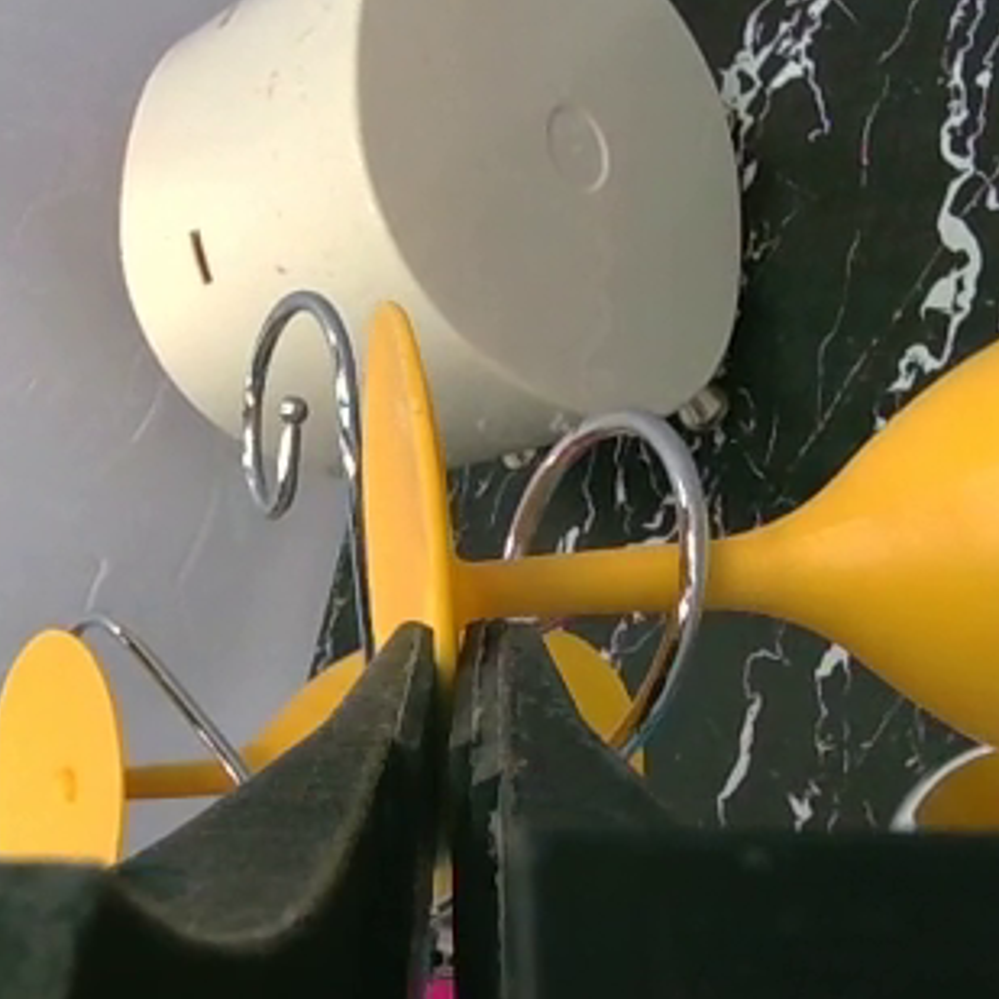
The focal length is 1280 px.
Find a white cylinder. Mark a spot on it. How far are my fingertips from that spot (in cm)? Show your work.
Where the fingertips would meet: pixel (456, 644), depth ≈ 14.9 cm
White cylinder: pixel (454, 118), depth ≈ 47.7 cm
Forward = object depth - fingertip depth = 47.7 - 14.9 = 32.8 cm
Right of the fingertips ≈ -1.9 cm
Down from the fingertips ≈ -16.0 cm
Straight-line distance = sqrt(forward^2 + right^2 + down^2) = sqrt(32.8^2 + (-1.9)^2 + (-16.0)^2) = 36.5 cm
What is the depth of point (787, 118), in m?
0.623
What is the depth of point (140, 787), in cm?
29.4
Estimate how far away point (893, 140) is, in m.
0.575
